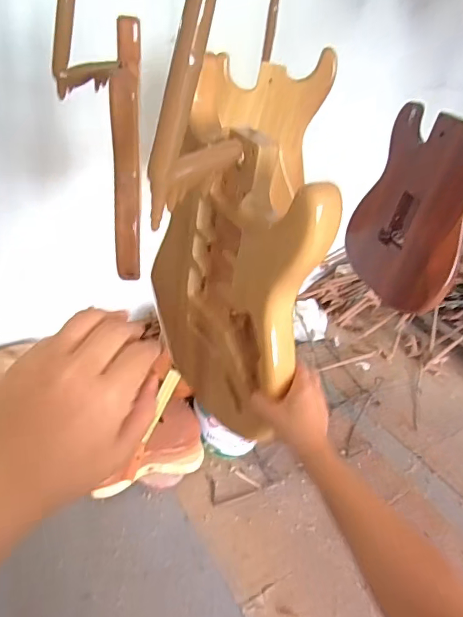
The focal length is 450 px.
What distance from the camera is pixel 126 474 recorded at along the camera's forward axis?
53.61 inches

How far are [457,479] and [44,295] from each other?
1.640 metres

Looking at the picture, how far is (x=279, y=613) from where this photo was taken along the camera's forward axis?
1248 millimetres

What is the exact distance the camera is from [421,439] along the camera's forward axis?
1853mm

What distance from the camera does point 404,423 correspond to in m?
1.911

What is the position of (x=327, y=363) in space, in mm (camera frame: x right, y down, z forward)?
(449, 259, 2113)

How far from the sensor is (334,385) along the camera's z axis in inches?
78.87

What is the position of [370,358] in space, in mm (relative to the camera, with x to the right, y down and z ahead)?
(681, 245, 2206)

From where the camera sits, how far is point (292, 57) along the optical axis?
2.085 meters

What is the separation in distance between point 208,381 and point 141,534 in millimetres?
993

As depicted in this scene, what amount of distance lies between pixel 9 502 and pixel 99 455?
0.149ft

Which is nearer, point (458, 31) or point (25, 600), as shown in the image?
point (25, 600)

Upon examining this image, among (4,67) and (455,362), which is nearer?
(4,67)

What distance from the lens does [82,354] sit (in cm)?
23.9

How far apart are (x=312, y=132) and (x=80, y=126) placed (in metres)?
1.410

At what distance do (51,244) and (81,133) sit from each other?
36.9 cm

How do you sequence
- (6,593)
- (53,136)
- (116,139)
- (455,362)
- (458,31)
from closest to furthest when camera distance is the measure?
(116,139) → (6,593) → (53,136) → (458,31) → (455,362)

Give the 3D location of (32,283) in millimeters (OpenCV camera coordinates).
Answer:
(-675, -86, 1524)

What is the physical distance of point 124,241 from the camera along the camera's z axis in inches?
32.10

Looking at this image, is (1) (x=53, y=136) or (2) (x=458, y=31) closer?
(1) (x=53, y=136)

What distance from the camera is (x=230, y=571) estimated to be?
4.361ft

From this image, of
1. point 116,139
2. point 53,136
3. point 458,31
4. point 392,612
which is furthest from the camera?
point 458,31

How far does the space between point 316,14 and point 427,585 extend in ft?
7.135
